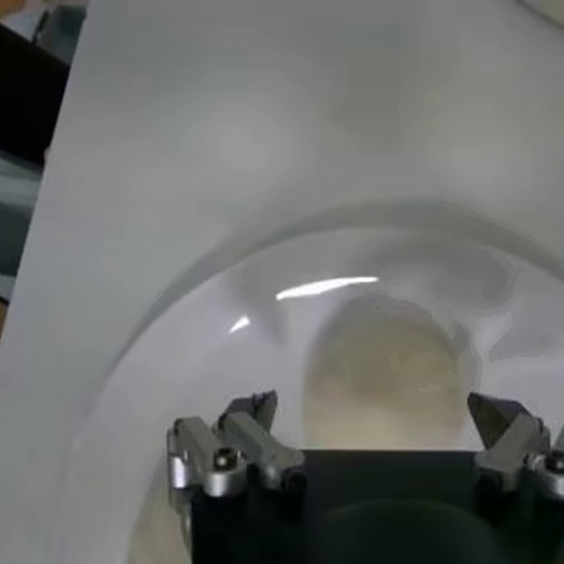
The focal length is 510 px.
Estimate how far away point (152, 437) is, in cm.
26.1
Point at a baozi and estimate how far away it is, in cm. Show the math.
Location: (391, 370)
Endpoints: (305, 382), (460, 382)
Size in the image = 460 - 305 = 155 px
Actual size: about 7.9 cm
Depth = focal length * actual size / size in the image = 510 * 7.9 / 155 = 26.0 cm
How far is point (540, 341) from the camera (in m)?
0.25
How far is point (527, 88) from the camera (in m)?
0.29
